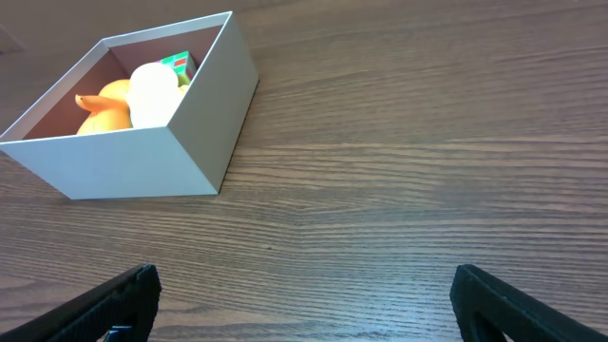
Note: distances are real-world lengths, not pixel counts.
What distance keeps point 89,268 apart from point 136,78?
0.647 ft

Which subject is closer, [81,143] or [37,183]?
[81,143]

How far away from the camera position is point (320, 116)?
0.34m

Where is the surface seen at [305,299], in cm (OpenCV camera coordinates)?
(0.3, 9.1, 21.5)

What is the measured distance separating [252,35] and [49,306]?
1.450 feet

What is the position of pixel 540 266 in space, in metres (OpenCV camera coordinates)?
(0.151, 0.061, 0.193)

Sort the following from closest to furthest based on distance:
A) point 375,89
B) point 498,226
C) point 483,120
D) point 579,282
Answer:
1. point 579,282
2. point 498,226
3. point 483,120
4. point 375,89

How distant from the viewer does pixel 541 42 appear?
32.9cm

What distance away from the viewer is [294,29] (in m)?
0.49

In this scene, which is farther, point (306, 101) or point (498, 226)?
point (306, 101)

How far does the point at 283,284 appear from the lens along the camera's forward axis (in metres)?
0.23

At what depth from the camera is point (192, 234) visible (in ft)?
0.90

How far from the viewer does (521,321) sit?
0.213 feet

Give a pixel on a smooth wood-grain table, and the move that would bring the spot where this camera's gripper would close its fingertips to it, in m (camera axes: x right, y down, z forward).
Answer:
(428, 171), offset (0.108, -0.033, 0.164)

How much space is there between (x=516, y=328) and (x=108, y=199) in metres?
0.37

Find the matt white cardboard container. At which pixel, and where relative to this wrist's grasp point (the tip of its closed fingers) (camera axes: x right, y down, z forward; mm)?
(195,123), offset (-90, -74, 168)

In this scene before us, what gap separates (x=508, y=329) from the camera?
69 mm

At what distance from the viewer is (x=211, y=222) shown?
278 mm

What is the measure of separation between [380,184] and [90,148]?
0.820ft
